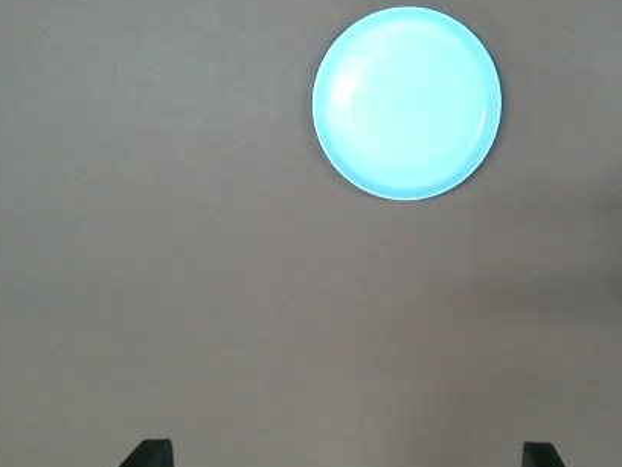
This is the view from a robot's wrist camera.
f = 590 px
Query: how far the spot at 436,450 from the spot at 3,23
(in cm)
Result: 64.8 centimetres
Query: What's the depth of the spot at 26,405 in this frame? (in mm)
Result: 730 millimetres
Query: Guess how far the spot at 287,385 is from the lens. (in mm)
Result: 670 millimetres
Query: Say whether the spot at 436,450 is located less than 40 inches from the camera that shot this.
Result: yes
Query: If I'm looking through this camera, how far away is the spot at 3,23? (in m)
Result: 0.651 metres
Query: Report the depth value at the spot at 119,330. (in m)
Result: 0.692 metres
